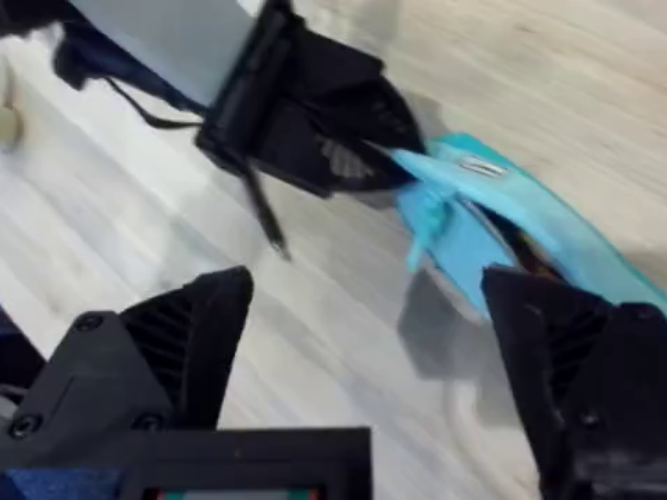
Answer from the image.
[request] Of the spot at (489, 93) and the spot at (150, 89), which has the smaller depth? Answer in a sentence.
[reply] Between the spot at (489, 93) and the spot at (150, 89), the one closer to the camera is the spot at (150, 89).
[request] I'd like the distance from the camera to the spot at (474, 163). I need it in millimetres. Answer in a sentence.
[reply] As far as I can tell, the spot at (474, 163) is 329 mm from the camera.
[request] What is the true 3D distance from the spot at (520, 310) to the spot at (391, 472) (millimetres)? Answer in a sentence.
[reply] The spot at (520, 310) and the spot at (391, 472) are 283 mm apart.
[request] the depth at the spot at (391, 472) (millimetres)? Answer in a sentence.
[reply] The camera is separated from the spot at (391, 472) by 389 mm.
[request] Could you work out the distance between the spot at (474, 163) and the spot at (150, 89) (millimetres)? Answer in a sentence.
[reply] The 3D distance between the spot at (474, 163) and the spot at (150, 89) comes to 206 mm.
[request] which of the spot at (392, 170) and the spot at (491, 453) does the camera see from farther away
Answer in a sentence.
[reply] Of the spot at (392, 170) and the spot at (491, 453), the one farther from the camera is the spot at (491, 453).
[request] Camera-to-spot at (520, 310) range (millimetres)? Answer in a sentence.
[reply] The depth of the spot at (520, 310) is 151 mm.
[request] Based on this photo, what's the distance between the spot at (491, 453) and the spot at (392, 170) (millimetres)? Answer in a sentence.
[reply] In the real scene, the spot at (491, 453) and the spot at (392, 170) are separated by 214 mm, point to point.
